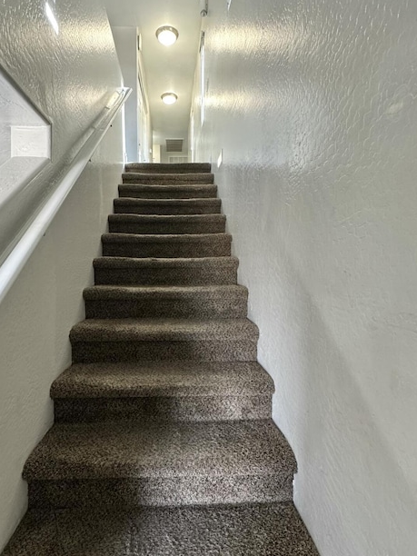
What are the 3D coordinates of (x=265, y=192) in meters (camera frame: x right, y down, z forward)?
(0.24, -0.38, 1.40)

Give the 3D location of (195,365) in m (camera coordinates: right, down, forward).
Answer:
(-0.06, 0.40, 1.42)

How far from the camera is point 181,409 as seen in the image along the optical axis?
1.23m

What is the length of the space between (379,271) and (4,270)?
0.77m

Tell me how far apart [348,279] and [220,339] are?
0.82 metres

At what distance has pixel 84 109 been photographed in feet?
4.89

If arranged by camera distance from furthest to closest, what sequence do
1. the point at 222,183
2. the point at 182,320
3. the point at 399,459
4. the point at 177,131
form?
the point at 177,131, the point at 222,183, the point at 182,320, the point at 399,459

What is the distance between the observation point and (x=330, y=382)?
2.71 feet

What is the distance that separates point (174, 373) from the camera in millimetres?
1320

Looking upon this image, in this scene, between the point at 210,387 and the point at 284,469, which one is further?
the point at 210,387

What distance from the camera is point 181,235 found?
2140 millimetres

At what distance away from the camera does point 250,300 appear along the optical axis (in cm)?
164

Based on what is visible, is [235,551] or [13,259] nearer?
[13,259]

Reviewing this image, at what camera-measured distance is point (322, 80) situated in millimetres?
850

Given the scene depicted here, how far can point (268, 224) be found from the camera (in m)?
1.36

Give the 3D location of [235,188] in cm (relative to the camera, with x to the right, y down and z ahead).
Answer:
(17, -59, 206)

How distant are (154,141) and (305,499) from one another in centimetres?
857

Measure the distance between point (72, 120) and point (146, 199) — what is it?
4.21ft

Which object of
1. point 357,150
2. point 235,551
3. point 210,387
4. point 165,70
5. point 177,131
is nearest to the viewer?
point 357,150

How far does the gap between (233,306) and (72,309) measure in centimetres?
82

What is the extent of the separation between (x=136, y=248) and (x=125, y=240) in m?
0.09

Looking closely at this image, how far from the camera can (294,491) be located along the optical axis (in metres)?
1.04

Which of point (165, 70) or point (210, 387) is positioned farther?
point (165, 70)
